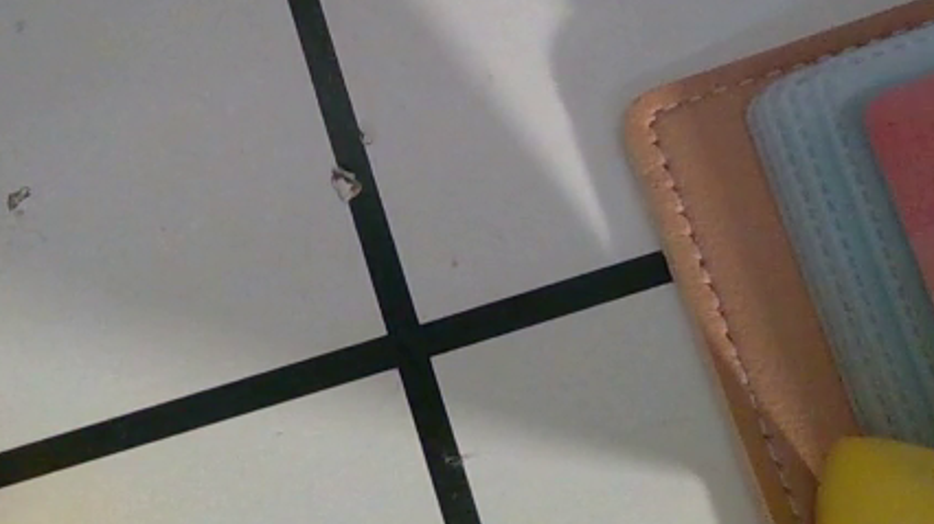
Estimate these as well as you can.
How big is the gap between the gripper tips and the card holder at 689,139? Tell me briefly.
Roughly 54 millimetres.

